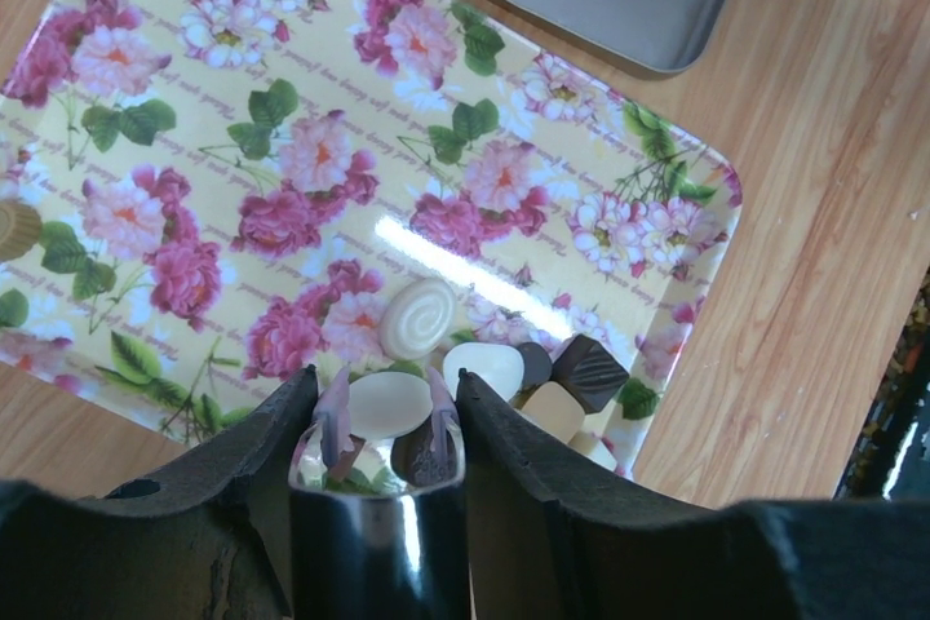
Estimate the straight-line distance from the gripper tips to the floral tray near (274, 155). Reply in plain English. Distance from the claw tips to the floral tray near (274, 155) is estimated at 13.0 centimeters.
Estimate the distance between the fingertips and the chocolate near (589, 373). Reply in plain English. From the fingertips, the distance to the chocolate near (589, 373) comes to 12.5 centimeters.
